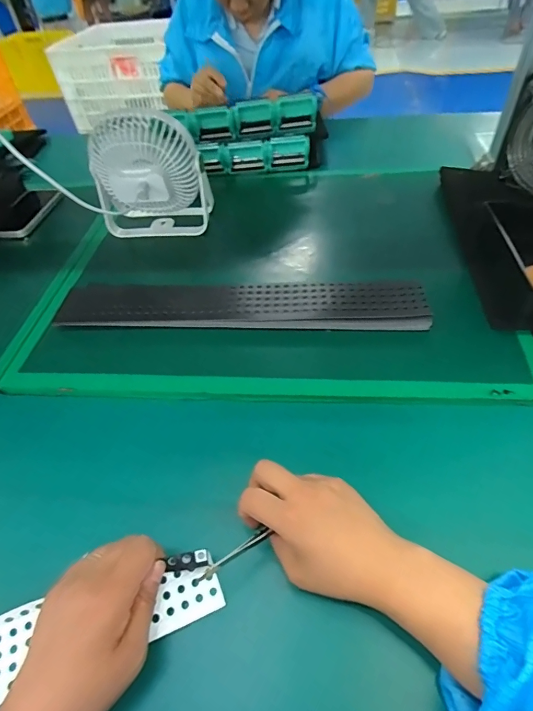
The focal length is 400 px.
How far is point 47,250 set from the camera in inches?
25.23

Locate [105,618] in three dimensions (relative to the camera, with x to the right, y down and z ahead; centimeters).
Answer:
(-10.4, 17.0, 25.7)

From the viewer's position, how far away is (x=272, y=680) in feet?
0.950

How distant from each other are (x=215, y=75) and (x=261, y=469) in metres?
0.782

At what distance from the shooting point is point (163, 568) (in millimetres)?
305

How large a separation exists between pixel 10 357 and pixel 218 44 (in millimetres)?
742

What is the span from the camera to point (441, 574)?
0.902ft

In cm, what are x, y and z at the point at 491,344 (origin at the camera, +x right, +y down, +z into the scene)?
(25.1, -1.3, 44.4)

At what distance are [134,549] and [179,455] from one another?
16.7 cm

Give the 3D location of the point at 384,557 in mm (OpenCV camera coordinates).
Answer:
(83, 142, 280)

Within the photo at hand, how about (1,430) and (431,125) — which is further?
(431,125)

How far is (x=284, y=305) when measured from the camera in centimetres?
46.9

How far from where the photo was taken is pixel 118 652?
0.829ft

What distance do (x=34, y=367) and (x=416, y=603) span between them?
43.6 cm

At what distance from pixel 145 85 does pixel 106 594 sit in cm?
154.0

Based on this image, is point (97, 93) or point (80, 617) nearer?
point (80, 617)

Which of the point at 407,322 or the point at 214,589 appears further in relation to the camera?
the point at 407,322

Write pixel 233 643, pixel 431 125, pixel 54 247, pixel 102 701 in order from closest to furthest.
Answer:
pixel 102 701
pixel 233 643
pixel 54 247
pixel 431 125

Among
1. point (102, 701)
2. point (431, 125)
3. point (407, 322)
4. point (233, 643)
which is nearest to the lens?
point (102, 701)

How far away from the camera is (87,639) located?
0.252 metres

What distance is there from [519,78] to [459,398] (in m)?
0.469

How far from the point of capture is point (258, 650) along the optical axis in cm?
29.7

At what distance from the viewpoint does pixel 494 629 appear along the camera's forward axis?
0.792 ft
